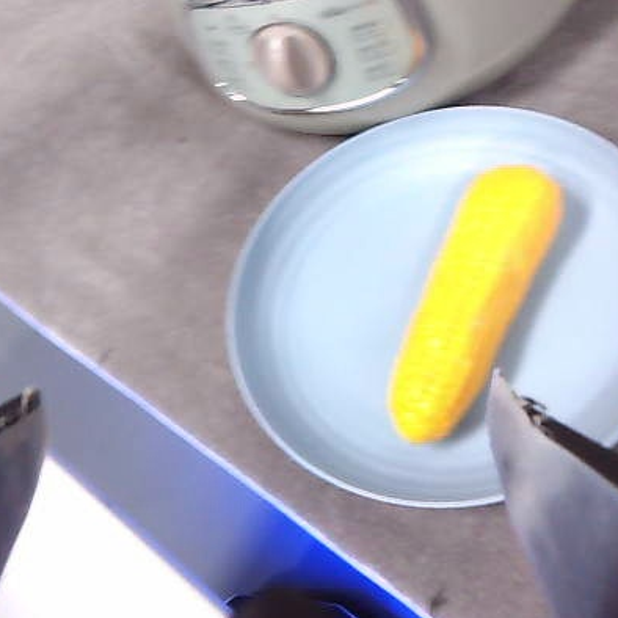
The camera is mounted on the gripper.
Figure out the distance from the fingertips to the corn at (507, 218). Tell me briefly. Close to 198 millimetres.
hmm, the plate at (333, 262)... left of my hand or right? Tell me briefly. From what I can see, right.
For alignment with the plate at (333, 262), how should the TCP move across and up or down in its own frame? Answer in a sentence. Move the gripper 33 millimetres right and 55 millimetres down.
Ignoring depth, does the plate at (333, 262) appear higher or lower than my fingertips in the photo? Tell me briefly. The plate at (333, 262) is higher in the photo.
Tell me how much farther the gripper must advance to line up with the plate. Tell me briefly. 226 millimetres forward.
